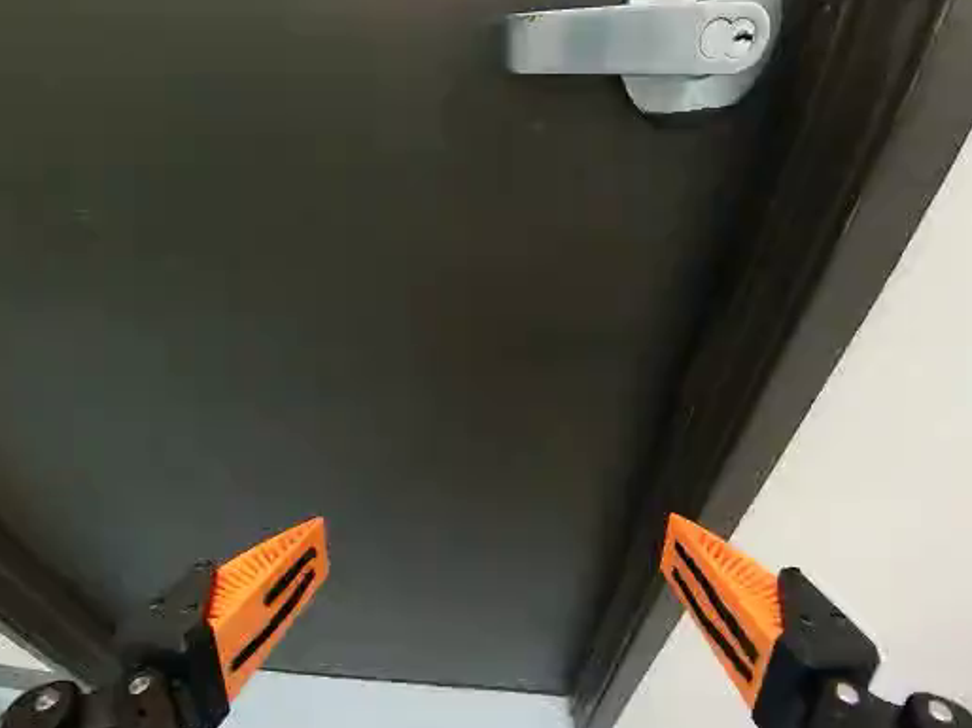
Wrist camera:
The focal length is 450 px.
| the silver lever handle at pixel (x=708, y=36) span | 13 centimetres |
